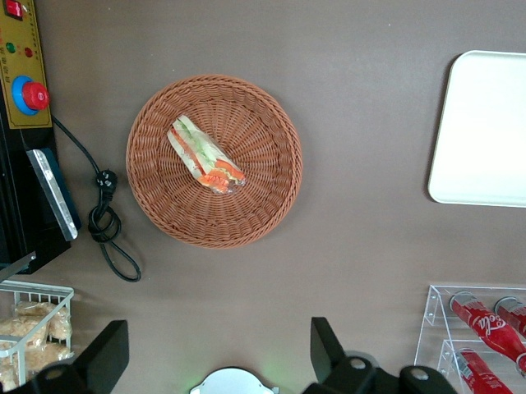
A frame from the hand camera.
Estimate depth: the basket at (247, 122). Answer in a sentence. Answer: The z-distance from the camera to the basket at (247, 122) is 55.7 cm.
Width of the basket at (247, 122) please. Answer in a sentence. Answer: The span of the basket at (247, 122) from edge to edge is 29.3 cm.
